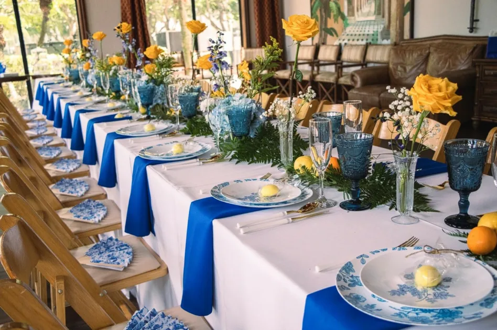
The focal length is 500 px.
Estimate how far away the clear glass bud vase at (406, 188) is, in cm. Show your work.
Edge pixels: (399, 152), (399, 224)
Real span ≈ 16.6 cm
Span in pixels = 224 − 152 = 72 px
Distance = focal length × real span ÷ span in pixels = 500 × 16.6 ÷ 72 = 115.3 cm
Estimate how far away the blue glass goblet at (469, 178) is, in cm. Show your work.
Edge pixels: (466, 138), (466, 229)
Real span ≈ 20.4 cm
Span in pixels = 229 − 138 = 91 px
Distance = focal length × real span ÷ span in pixels = 500 × 20.4 ÷ 91 = 112.1 cm
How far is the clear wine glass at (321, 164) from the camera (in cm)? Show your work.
Edge pixels: (319, 118), (325, 208)
Real span ≈ 23.1 cm
Span in pixels = √((325 − 319)² + (208 − 118)²) = 90 px
Distance = focal length × real span ÷ span in pixels = 500 × 23.1 ÷ 90 = 128.3 cm
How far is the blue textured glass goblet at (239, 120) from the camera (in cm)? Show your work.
Edge pixels: (239, 104), (239, 137)
Real span ≈ 12.2 cm
Span in pixels = 137 − 104 = 33 px
Distance = focal length × real span ÷ span in pixels = 500 × 12.2 ÷ 33 = 184.8 cm
